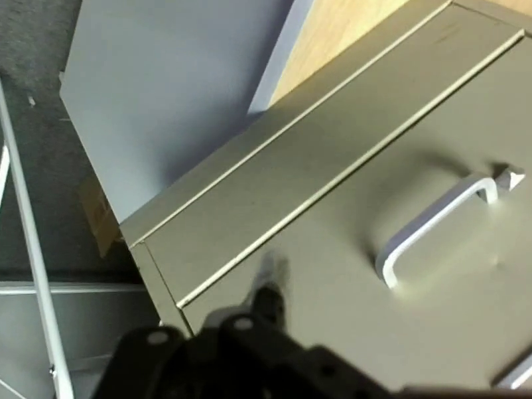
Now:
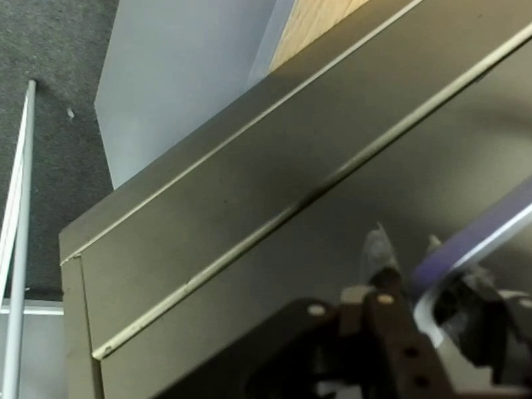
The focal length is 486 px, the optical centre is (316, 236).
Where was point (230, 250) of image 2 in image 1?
[258, 239]
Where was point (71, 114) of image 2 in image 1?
[32, 102]
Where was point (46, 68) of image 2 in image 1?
[7, 58]
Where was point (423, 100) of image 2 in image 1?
[376, 139]
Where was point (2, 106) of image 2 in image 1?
out of view
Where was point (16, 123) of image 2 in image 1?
out of view
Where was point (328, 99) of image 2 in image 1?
[311, 133]
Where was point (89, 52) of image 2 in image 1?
[49, 43]
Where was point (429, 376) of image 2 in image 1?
on the gripper
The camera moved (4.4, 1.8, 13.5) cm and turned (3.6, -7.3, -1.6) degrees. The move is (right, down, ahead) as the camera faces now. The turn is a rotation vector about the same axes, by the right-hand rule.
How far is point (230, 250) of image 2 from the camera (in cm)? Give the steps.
Match in image 1: (258, 239)
Lens distortion: small
With the camera's turn undone = (258, 239) rotated by (-3.6, 7.3, 1.6) degrees = (320, 269)
Disparity in x = 320 - 230 = 90 px
Pixels from centre = 320 - 316 = 4 px
Depth = (focal length * move right - pixels from centre * move ahead) / disparity = (486 * 4.4 - 4 * 13.5) / 90 = (2138.4 - 54) / 90 = 2084.4 / 90 = 23.2 cm
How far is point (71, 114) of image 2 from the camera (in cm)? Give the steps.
Match in image 1: (32, 102)
Lens distortion: small
With the camera's turn undone = (32, 102) rotated by (-3.6, 7.3, 1.6) degrees = (116, 135)
Disparity in x = 116 - 71 = 45 px
Pixels from centre = 116 - 316 = -200 px
Depth = (focal length * move right - pixels from centre * move ahead) / disparity = (486 * 4.4 - (-200) * 13.5) / 45 = (2138.4 - (-2700)) / 45 = 4838.4 / 45 = 107.5 cm
